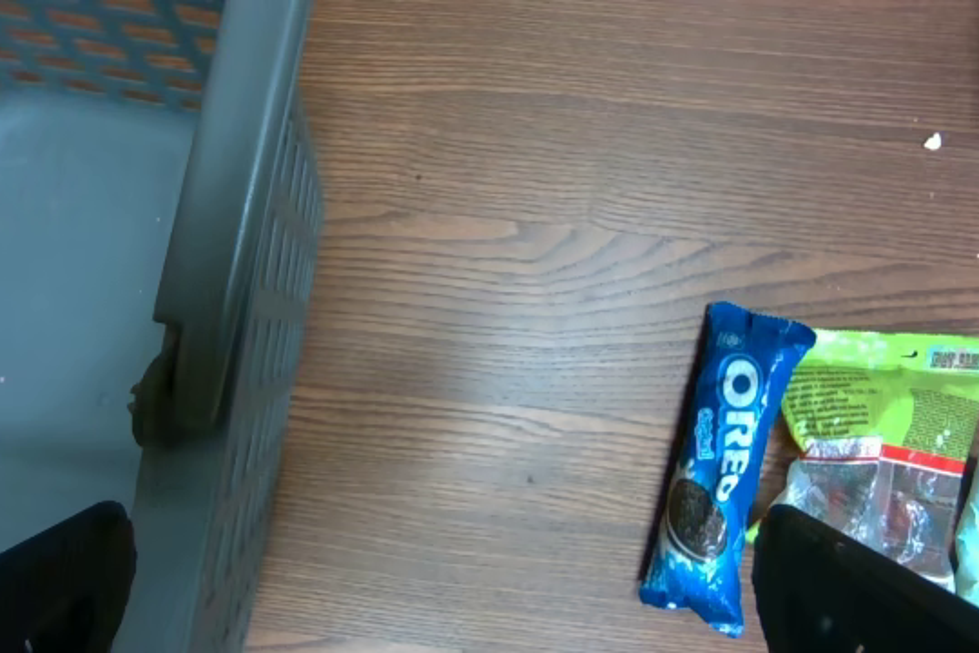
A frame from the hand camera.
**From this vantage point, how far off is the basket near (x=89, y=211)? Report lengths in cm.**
36.8

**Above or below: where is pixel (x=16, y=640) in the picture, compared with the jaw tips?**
below

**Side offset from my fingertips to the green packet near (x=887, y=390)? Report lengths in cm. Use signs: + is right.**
27.9

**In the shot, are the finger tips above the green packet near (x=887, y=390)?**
no

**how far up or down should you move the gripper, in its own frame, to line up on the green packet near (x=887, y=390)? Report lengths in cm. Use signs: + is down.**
12.1

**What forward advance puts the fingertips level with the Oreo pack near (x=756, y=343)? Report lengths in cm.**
24.9

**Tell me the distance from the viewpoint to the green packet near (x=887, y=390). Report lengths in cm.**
36.0

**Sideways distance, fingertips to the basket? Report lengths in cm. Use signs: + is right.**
-21.7

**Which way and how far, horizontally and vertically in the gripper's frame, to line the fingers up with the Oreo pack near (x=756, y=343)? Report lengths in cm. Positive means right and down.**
(19.8, 9.5)

